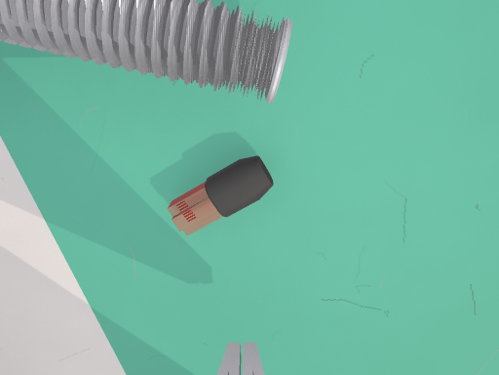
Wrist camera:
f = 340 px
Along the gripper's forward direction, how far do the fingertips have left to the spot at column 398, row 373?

2.0 cm more.

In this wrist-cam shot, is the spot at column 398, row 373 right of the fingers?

yes

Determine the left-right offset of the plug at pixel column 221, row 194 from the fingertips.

0.6 cm left to line up with the plug at pixel column 221, row 194.

